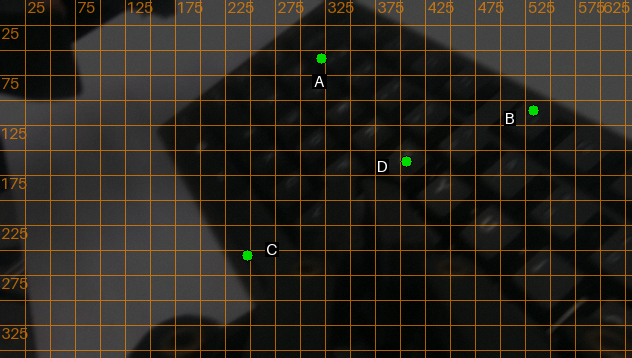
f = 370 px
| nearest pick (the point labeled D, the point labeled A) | The point labeled D |
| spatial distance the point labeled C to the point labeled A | 103 mm |
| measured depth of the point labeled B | 126 mm |
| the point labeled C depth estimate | 138 mm |
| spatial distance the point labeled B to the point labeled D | 47 mm |
